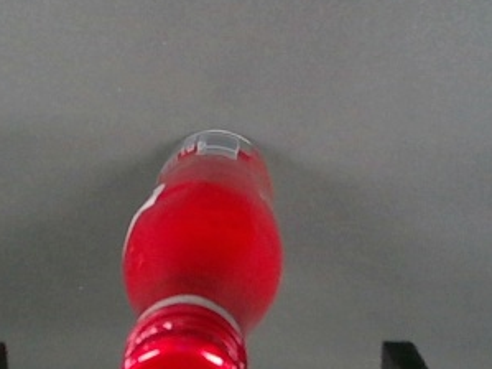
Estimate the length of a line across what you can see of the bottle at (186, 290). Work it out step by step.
True size ≈ 4.4 cm
Edges: (125, 287), (273, 295)
Apparent size = √((273 − 125)² + (295 − 287)²) = 148 px
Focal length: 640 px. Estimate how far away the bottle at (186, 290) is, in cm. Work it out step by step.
Distance = focal length × true size / apparent size = 640 × 4.4 / 148 = 19.0 cm
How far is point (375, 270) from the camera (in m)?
0.312
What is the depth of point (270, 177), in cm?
30.3
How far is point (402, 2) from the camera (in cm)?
29.0
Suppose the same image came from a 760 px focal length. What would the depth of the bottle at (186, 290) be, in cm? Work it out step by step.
Distance = focal length × true size / apparent size = 760 × 4.4 / 148 = 22.6 cm
